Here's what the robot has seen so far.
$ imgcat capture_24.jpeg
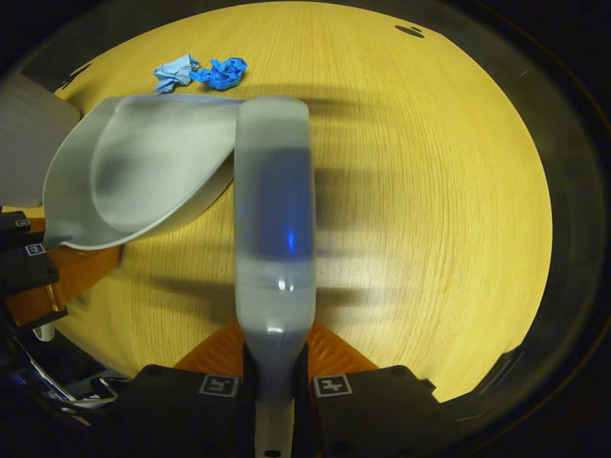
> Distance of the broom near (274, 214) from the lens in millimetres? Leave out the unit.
80
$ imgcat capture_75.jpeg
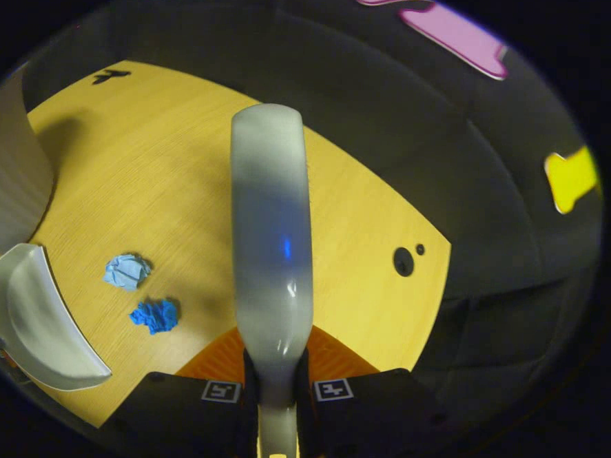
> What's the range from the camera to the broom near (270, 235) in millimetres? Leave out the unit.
80
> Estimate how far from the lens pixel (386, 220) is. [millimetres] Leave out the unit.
368
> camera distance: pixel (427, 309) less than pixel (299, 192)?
no
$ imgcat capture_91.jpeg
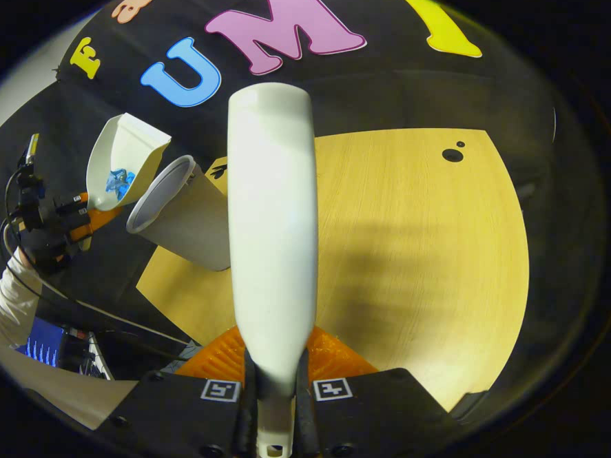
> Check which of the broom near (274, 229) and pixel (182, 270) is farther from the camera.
pixel (182, 270)
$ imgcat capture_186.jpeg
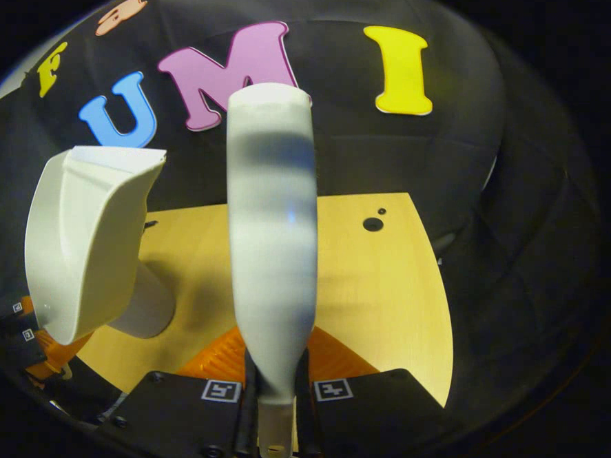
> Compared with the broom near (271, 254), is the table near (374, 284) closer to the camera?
no
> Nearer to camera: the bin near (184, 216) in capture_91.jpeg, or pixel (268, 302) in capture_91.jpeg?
pixel (268, 302) in capture_91.jpeg
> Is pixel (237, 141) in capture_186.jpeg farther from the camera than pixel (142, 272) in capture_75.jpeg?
no
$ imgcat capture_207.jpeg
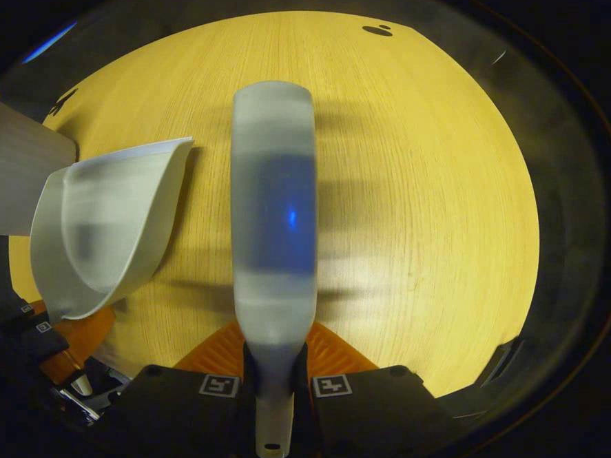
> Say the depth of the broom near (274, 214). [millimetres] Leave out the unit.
79
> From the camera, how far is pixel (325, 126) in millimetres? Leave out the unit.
167
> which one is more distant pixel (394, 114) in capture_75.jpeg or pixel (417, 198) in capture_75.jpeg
pixel (417, 198) in capture_75.jpeg
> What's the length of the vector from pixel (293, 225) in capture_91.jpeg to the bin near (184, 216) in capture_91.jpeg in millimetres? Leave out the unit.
345
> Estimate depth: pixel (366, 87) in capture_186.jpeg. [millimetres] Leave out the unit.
421
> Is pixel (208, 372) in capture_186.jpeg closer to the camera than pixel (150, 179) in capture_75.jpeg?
yes
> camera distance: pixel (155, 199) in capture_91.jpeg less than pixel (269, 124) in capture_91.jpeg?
no
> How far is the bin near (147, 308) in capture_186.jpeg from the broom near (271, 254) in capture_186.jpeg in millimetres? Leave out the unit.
427
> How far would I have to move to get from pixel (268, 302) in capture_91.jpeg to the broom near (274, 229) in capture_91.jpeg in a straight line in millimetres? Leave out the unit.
34
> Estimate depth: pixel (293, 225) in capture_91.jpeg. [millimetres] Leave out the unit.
85
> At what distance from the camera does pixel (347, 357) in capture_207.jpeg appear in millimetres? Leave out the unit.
86
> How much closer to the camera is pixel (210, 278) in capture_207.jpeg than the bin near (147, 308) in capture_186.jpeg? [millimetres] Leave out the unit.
180
